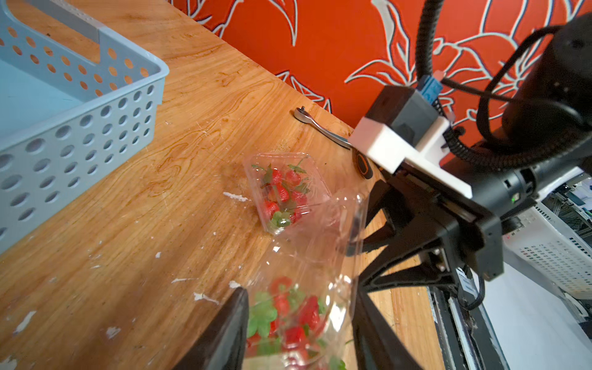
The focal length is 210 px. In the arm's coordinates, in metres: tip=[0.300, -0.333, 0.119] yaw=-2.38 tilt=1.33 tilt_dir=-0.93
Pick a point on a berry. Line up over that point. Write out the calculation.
Berry: pixel (272, 207)
Spot straight below the gripper: (240, 345)
Error right in the image ≈ 0.005 m
Error up in the image ≈ 0.111 m
Image right, in the arm's axes = (cos(yaw), sin(yaw)) = (cos(-2.38), sin(-2.38)) = (-0.724, -0.690)
Image up, in the arm's axes = (-sin(yaw), cos(yaw)) = (0.690, -0.724)
Move = error right · image right + error up · image up = 0.005 · (-0.724, -0.690) + 0.111 · (0.690, -0.724) = (0.073, -0.084) m
Goal = tip + move = (0.300, -0.333) + (0.073, -0.084) = (0.373, -0.417) m
Length of the move = √(0.073² + (-0.084)²) = 0.111 m
Lined up to begin with (within 0.02 m)? 0.111 ≥ 0.02, so no
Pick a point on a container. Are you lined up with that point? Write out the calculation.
Container: pixel (286, 182)
Spot straight below the gripper: (240, 345)
Error right in the image ≈ 0.018 m
Error up in the image ≈ 0.146 m
Image right, in the arm's axes = (cos(yaw), sin(yaw)) = (cos(-2.38), sin(-2.38)) = (-0.724, -0.690)
Image up, in the arm's axes = (-sin(yaw), cos(yaw)) = (0.690, -0.724)
Move = error right · image right + error up · image up = 0.018 · (-0.724, -0.690) + 0.146 · (0.690, -0.724) = (0.088, -0.118) m
Goal = tip + move = (0.300, -0.333) + (0.088, -0.118) = (0.388, -0.451) m
Length of the move = √(0.088² + (-0.118)²) = 0.147 m
Lined up (within 0.02 m)? 0.147 ≥ 0.02, so no
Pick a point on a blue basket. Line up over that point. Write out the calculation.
Blue basket: pixel (75, 127)
Spot straight below the gripper: (240, 345)
Error right in the image ≈ -0.141 m
Error up in the image ≈ 0.078 m
Image right, in the arm's axes = (cos(yaw), sin(yaw)) = (cos(-2.38), sin(-2.38)) = (-0.724, -0.690)
Image up, in the arm's axes = (-sin(yaw), cos(yaw)) = (0.690, -0.724)
Move = error right · image right + error up · image up = -0.141 · (-0.724, -0.690) + 0.078 · (0.690, -0.724) = (0.156, 0.041) m
Goal = tip + move = (0.300, -0.333) + (0.156, 0.041) = (0.456, -0.292) m
Length of the move = √(0.156² + 0.041²) = 0.161 m
Lined up to begin with (within 0.02 m)? 0.161 ≥ 0.02, so no
